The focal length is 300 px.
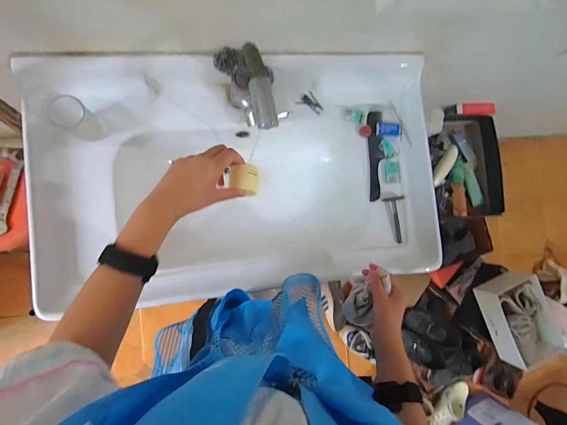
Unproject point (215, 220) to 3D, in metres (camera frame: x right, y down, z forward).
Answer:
(-0.161, 0.019, 0.701)

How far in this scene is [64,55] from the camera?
51.3 cm

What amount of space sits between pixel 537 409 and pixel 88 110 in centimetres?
203.3

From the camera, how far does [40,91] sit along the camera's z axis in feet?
1.705

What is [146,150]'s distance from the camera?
0.608 m

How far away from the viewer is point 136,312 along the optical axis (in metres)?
1.203

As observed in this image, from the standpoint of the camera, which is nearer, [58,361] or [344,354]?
[58,361]

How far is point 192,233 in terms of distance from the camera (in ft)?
2.231

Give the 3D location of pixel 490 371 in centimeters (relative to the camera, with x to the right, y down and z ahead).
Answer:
(90.8, 70.1, 135.1)

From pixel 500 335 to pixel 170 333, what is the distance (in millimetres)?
1221

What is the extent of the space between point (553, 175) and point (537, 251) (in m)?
0.345

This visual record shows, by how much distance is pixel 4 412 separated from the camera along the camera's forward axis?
0.717 ft

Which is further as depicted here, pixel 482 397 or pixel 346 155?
pixel 482 397

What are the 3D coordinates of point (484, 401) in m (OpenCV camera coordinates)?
(0.837, 0.787, 1.282)

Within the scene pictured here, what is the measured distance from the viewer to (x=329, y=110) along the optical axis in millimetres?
669

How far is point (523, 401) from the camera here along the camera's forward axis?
53.48 inches

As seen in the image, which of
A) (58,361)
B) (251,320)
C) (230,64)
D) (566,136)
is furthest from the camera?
(566,136)

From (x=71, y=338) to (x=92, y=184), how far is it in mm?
363

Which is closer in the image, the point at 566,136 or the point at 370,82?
the point at 370,82

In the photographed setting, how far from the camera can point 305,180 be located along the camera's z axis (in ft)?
2.341

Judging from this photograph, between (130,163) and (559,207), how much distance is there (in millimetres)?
1776

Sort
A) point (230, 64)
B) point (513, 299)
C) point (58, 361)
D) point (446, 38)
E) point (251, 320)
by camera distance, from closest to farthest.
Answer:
point (58, 361)
point (251, 320)
point (230, 64)
point (446, 38)
point (513, 299)

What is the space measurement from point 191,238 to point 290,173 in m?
0.277
